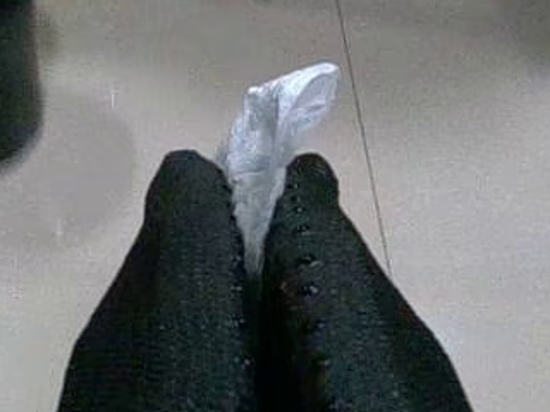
camera range to the small white scrap at (x=274, y=124) (centimetres)	8.6
farther item, the spot at (x=494, y=30) vs the spot at (x=404, y=201)	spot at (x=494, y=30)
estimated depth of the spot at (x=138, y=100) (centimetres)	92.3
